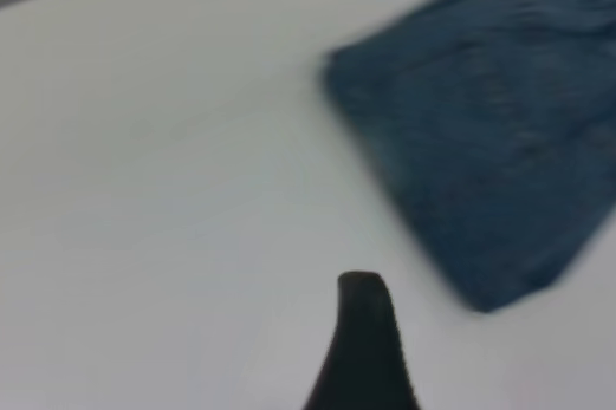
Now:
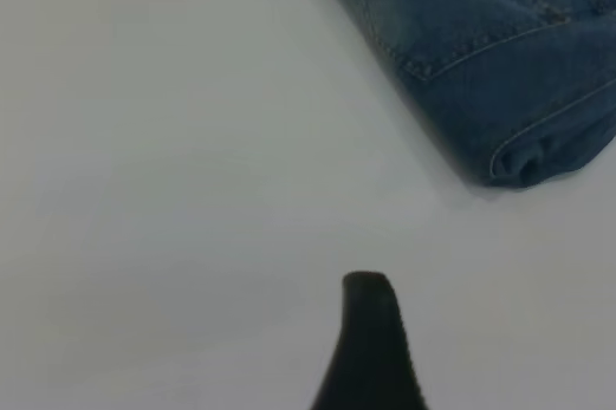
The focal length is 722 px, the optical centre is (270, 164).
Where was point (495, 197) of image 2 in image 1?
[490, 319]
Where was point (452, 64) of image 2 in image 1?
[444, 203]
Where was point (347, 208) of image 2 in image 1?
hidden
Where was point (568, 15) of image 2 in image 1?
[548, 144]
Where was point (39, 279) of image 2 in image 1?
out of view
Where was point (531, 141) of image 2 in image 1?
[517, 280]
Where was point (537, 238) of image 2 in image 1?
[527, 356]
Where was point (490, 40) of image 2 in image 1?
[477, 178]
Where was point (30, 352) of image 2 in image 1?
out of view
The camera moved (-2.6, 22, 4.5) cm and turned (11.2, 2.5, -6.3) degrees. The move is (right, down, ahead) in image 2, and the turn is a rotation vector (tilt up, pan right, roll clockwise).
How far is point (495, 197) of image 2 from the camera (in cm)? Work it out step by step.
In image 1: (490, 319)
Lens distortion: small
With the camera's turn undone = (490, 319) rotated by (-11.2, -2.5, 6.3) degrees = (442, 496)
Disparity in y = 496 − 197 = 299 px
Pixels from centre = 496 − 164 = 332 px
Depth = (focal length × move down − pixels from centre × move ahead) ÷ disparity = (722 × 22 − 332 × 4.5) ÷ 299 = (15884 − 1494) ÷ 299 = 14390 ÷ 299 = 48.1 cm
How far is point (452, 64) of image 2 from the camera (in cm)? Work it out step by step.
In image 1: (444, 203)
Lens distortion: small
With the camera's turn undone = (444, 203) rotated by (-11.2, -2.5, 6.3) degrees = (403, 364)
Disparity in y = 364 − 64 = 300 px
Pixels from centre = 364 − 164 = 200 px
Depth = (focal length × move down − pixels from centre × move ahead) ÷ disparity = (722 × 22 − 200 × 4.5) ÷ 300 = (15884 − 900) ÷ 300 = 14984 ÷ 300 = 49.9 cm
